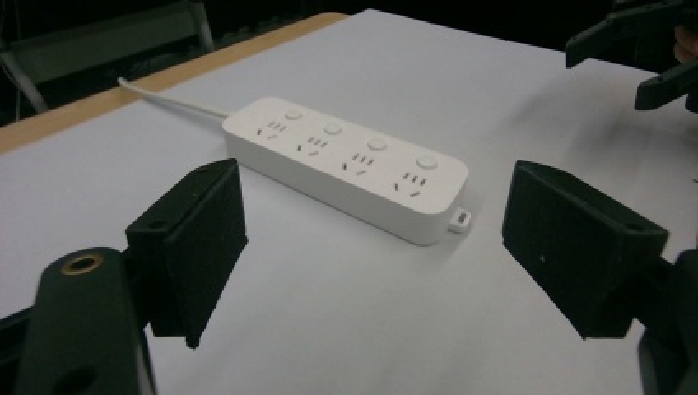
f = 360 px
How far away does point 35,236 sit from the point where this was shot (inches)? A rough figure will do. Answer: 10 inches.
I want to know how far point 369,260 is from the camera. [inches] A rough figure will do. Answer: 9 inches.
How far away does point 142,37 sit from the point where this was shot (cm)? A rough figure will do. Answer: 145 centimeters.
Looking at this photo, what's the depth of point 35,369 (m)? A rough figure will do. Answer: 0.05 meters.
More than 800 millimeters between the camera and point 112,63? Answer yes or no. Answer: Yes.
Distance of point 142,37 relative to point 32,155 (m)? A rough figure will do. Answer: 1.39 meters.
